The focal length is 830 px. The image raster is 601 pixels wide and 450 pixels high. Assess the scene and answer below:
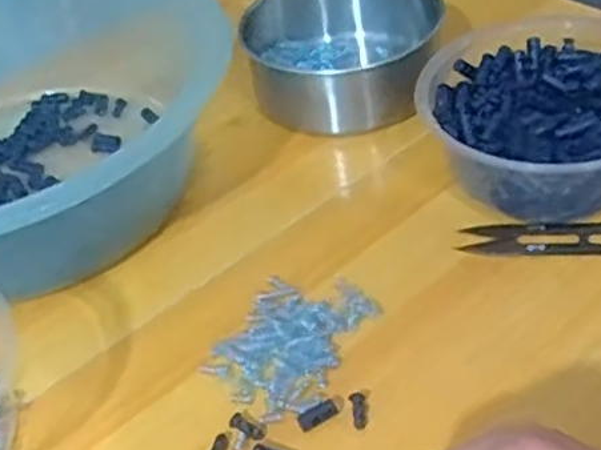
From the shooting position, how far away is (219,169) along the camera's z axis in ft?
1.680

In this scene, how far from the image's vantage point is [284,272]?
43.5 cm

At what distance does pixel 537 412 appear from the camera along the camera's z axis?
1.137 ft

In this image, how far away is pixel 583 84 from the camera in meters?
0.438

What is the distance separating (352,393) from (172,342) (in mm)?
97

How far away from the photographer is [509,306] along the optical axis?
0.393 m

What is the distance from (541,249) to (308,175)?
0.147m

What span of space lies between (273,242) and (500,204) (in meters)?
0.124

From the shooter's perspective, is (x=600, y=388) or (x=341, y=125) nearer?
(x=600, y=388)

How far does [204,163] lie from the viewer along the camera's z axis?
51.8cm

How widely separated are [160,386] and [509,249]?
0.614 ft

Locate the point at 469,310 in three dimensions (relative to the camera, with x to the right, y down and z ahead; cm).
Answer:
(8.2, 4.2, 39.6)

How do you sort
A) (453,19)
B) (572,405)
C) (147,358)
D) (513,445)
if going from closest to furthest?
1. (513,445)
2. (572,405)
3. (147,358)
4. (453,19)

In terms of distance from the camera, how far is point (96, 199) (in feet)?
1.391

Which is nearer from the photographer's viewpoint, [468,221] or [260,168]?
[468,221]

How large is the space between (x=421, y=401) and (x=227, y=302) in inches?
4.59

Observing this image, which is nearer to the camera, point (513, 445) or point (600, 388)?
point (513, 445)

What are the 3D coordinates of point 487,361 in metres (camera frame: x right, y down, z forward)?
(0.085, 0.062, 0.372)

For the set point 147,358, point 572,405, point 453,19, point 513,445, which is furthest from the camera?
point 453,19

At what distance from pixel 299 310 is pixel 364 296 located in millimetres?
33

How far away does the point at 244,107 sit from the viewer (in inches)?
21.67

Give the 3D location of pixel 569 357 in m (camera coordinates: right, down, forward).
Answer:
(0.121, 0.059, 0.363)

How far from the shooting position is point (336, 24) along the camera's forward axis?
556 mm
